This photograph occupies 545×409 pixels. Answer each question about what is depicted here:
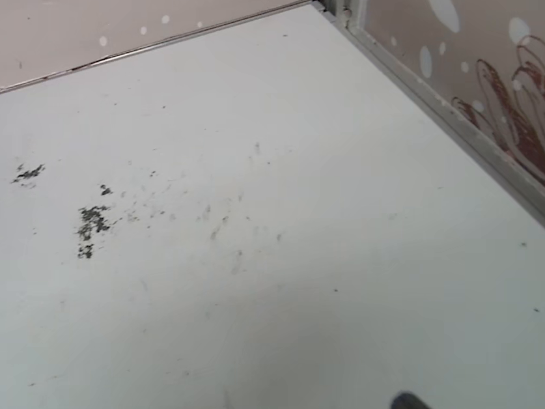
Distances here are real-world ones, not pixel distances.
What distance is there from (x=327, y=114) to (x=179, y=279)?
0.189 meters

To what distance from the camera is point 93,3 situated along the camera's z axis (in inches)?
17.69

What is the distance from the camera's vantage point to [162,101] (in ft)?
1.345

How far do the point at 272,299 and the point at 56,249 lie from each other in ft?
0.524

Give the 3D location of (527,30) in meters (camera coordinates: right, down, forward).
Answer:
(0.175, -0.118, 0.353)

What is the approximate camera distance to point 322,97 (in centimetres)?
40.7

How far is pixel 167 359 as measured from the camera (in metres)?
0.258

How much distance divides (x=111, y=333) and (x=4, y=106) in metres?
0.289

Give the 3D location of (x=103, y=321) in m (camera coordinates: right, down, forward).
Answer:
(-0.108, 0.071, 0.272)

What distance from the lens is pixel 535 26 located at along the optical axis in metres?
0.347

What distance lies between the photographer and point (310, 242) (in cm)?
31.1

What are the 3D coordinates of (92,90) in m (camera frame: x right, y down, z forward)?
(-0.188, -0.111, 0.424)

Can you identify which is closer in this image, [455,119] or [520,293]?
[520,293]

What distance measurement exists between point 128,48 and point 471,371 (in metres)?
0.442

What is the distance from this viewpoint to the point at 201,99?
41.0 centimetres

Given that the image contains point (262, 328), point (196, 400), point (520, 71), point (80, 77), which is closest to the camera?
point (196, 400)

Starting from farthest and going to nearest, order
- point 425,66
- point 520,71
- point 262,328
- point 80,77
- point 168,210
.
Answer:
point 425,66 > point 80,77 > point 520,71 > point 168,210 > point 262,328

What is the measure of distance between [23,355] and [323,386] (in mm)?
179

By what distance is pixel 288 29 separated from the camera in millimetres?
481

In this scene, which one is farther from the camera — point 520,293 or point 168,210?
point 168,210

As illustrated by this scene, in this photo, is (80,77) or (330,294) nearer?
(330,294)

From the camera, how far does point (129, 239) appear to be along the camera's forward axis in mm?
311

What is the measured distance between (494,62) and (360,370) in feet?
0.868
